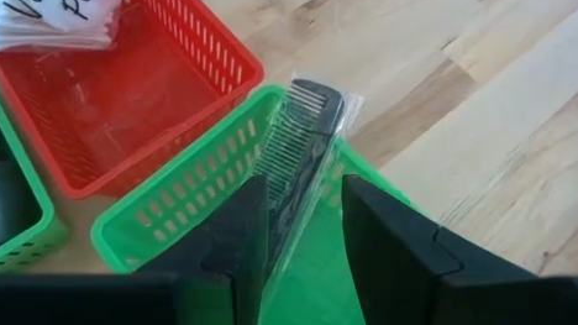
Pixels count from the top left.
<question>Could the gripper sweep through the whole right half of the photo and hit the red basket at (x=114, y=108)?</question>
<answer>No.</answer>
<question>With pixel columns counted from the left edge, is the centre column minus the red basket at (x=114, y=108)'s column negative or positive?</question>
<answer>Positive.</answer>
